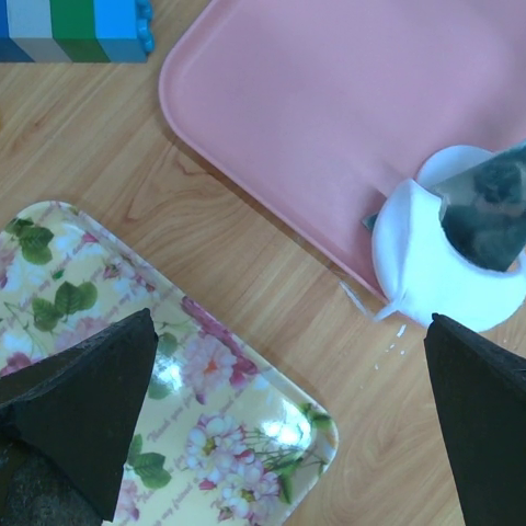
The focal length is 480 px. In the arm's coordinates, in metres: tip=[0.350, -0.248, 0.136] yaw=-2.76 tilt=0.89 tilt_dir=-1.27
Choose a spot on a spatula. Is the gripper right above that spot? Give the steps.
Spatula: at (503, 196)
Going straight down, the gripper lands at: (268, 295)
Gap right in the image: about 0.113 m
Gap up in the image: about 0.054 m
Image right, in the arm's axes = (cos(yaw), sin(yaw)) = (cos(-2.76), sin(-2.76)) = (-0.928, -0.372)
Image up, in the arm's axes = (-sin(yaw), cos(yaw)) = (0.372, -0.928)
Move = gap right * image right + gap up * image up = 0.113 * (-0.928, -0.372) + 0.054 * (0.372, -0.928) = (-0.085, -0.092) m
New position = tip + move = (0.350, -0.248) + (-0.085, -0.092) = (0.265, -0.340) m
Distance to move = sqrt((-0.085)^2 + (-0.092)^2) = 0.125 m
Lined up (within 0.02 m)? 0.125 >= 0.02, so no
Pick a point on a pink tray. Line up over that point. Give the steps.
Pink tray: at (319, 92)
Going straight down, the gripper lands at: (268, 295)
Gap right in the image: about 0.027 m
Gap up in the image: about 0.116 m
Image right, in the arm's axes = (cos(yaw), sin(yaw)) = (cos(-2.76), sin(-2.76)) = (-0.928, -0.372)
Image up, in the arm's axes = (-sin(yaw), cos(yaw)) = (0.372, -0.928)
Move = gap right * image right + gap up * image up = 0.027 * (-0.928, -0.372) + 0.116 * (0.372, -0.928) = (0.018, -0.118) m
New position = tip + move = (0.350, -0.248) + (0.018, -0.118) = (0.368, -0.366) m
Distance to move = sqrt(0.018^2 + (-0.118)^2) = 0.119 m
Lined up before the move (within 0.02 m)? 0.119 >= 0.02, so no
